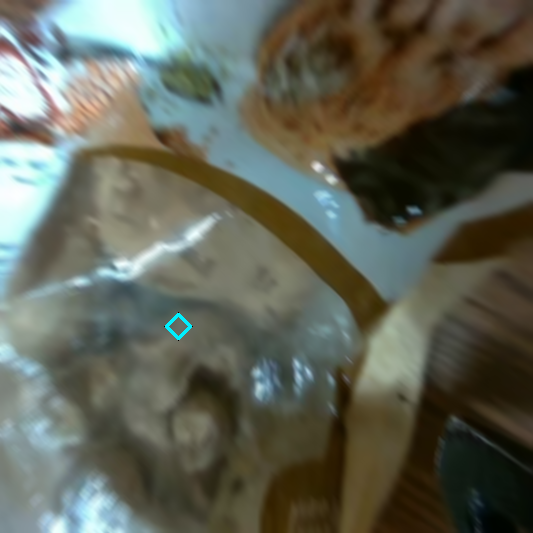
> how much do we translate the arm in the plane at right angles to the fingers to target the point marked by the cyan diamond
6 millimetres to the left / 13 millimetres up.
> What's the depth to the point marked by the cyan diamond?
Roughly 109 millimetres.
